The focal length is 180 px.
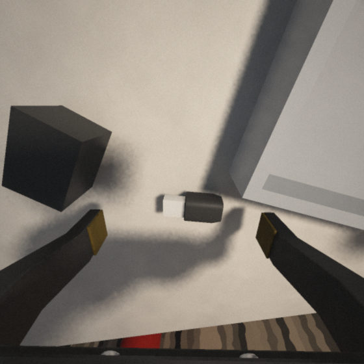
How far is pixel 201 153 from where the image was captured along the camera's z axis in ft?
0.397

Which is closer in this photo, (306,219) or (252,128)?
(252,128)

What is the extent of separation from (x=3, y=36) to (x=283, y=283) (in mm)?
273

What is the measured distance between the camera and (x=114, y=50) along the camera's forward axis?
100 mm

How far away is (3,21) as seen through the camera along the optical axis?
0.321 feet

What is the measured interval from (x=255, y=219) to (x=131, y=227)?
0.333 ft

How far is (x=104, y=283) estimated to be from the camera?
18.0cm

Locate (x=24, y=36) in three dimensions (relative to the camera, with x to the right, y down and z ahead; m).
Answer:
(-0.089, -0.082, 0.100)

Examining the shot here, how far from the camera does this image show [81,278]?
179mm

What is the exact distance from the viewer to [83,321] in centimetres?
20.9

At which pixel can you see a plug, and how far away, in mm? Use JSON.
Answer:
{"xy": [194, 206], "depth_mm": 118}

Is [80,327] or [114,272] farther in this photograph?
[80,327]

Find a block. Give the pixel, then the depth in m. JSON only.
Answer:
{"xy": [52, 154], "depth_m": 0.090}

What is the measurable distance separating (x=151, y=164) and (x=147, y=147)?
0.012 m

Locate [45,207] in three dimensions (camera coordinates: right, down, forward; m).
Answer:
(-0.113, 0.021, 0.146)

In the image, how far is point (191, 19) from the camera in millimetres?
93

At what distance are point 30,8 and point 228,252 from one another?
206 mm

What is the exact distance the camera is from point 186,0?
0.090 metres

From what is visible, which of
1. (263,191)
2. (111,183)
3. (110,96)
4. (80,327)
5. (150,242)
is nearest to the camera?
(263,191)
